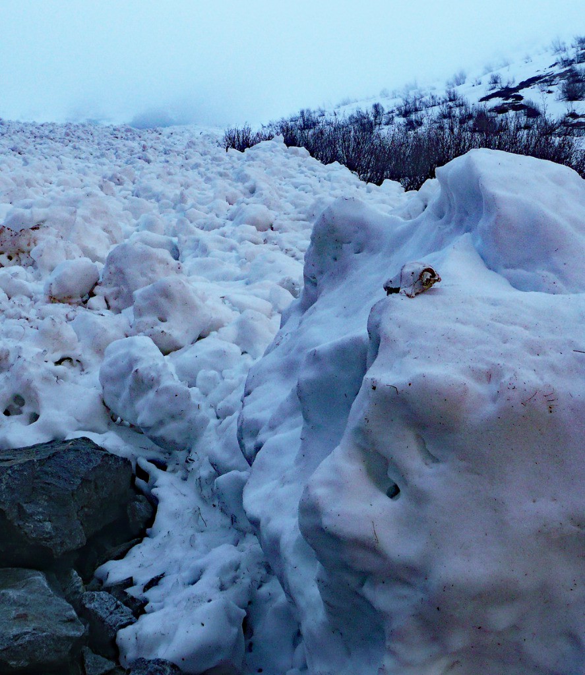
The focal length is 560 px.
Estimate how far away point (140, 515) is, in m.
2.00
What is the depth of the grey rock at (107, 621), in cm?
154.6
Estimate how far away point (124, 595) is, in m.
1.65
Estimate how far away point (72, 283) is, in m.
3.28
